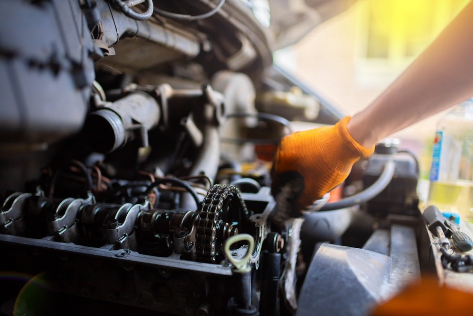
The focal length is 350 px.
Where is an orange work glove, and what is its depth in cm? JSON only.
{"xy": [315, 161], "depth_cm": 56.6}
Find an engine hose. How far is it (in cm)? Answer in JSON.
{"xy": [366, 191], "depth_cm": 71.2}
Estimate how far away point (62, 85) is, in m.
0.413
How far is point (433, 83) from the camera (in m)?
0.449
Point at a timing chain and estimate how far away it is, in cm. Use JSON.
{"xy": [213, 220], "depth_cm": 45.7}
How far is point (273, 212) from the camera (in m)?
0.589
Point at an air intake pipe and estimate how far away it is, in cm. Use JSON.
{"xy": [122, 122], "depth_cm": 59.0}
